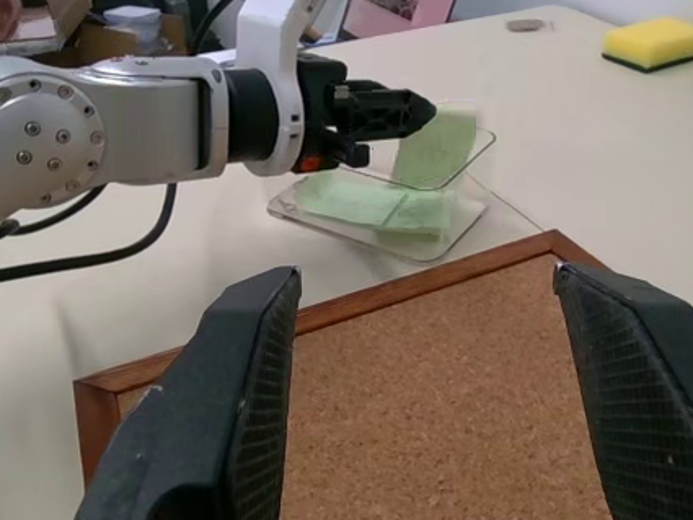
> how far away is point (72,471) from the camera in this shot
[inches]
approximately 11.4 in
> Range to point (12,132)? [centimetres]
approximately 25.8 cm
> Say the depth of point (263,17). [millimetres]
approximately 331 mm
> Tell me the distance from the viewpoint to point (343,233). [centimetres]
approximately 44.1 cm
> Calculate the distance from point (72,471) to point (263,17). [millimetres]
approximately 238 mm
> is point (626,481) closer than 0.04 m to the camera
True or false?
false
